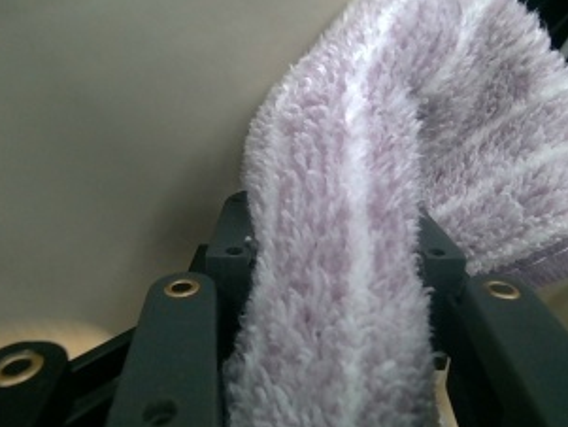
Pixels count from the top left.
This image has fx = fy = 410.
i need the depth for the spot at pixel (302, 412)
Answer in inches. 2.4 inches
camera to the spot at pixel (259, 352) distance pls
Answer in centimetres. 6.8 centimetres
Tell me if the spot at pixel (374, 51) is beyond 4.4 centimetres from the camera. yes
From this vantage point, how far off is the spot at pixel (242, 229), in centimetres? 8.6 centimetres
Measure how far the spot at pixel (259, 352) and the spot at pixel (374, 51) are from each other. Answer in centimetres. 6.6 centimetres
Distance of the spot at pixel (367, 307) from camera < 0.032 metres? no
